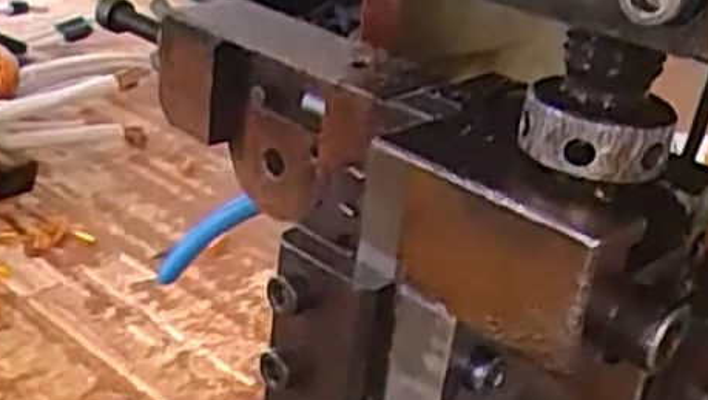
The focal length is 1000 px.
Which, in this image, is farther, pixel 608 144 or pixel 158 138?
pixel 158 138

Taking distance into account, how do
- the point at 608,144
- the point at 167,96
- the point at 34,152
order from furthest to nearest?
the point at 34,152 > the point at 167,96 > the point at 608,144

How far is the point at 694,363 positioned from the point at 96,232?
0.503m

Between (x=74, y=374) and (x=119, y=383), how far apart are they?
0.024 metres

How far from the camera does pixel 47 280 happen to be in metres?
0.612

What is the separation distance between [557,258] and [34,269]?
502mm

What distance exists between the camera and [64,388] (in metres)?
0.519

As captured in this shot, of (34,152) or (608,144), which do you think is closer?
(608,144)

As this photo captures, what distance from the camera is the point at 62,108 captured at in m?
0.769

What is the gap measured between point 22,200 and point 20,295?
112 mm

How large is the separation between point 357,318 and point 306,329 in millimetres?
13

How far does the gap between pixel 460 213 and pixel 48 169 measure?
1.940ft

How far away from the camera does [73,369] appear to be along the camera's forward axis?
532 millimetres

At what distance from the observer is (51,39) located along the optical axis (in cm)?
98.4

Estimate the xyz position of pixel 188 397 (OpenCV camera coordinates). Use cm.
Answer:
(-8.8, 10.5, 52.7)

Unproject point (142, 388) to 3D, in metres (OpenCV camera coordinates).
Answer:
(-0.113, 0.101, 0.530)

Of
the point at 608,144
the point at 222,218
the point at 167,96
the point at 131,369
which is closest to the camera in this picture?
the point at 608,144

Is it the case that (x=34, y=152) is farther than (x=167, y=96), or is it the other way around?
(x=34, y=152)

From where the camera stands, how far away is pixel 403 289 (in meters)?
0.209

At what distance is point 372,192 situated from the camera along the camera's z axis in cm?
21.1

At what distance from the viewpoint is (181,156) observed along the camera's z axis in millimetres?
786

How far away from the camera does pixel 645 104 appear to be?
19.7cm

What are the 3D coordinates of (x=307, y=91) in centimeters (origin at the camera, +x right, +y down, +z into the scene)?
(-1.3, -2.9, 26.9)
